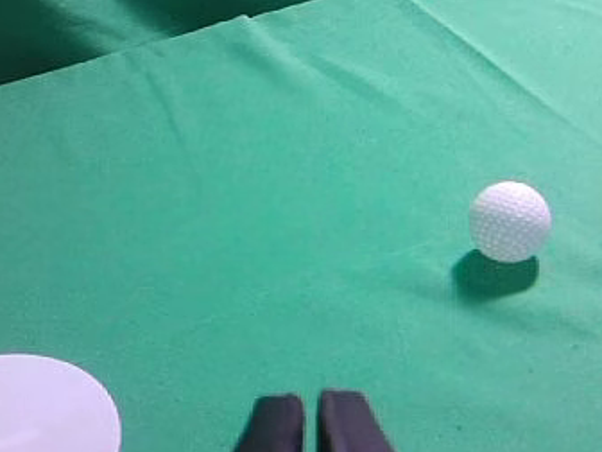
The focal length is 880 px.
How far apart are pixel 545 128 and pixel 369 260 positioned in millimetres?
159

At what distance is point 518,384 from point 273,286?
0.14 meters

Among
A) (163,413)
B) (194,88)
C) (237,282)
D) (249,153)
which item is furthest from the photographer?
(194,88)

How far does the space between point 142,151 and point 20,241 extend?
10.8cm

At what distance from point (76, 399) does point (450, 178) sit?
0.804ft

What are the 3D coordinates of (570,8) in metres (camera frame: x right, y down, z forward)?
(0.206, -0.166, 0.677)

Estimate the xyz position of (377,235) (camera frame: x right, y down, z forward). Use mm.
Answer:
(41, 5, 479)

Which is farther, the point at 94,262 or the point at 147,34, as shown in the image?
the point at 147,34

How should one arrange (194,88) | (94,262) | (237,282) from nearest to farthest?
(237,282) < (94,262) < (194,88)

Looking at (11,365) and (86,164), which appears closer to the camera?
(11,365)

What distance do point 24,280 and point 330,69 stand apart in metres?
0.28

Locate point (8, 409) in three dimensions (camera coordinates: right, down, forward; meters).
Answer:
(-0.133, 0.083, 0.400)

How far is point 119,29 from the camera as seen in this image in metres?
0.75

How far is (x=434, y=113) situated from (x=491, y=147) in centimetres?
5.8

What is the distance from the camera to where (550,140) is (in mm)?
530

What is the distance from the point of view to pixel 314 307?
439 millimetres

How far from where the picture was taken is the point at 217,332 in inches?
17.12

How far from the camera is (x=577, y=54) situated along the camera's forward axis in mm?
614

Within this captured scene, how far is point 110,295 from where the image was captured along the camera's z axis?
471mm

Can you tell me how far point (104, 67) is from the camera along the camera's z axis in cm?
72.0

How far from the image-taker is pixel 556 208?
0.48 m

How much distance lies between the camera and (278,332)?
1.406 feet

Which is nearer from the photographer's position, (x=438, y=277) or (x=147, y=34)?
(x=438, y=277)
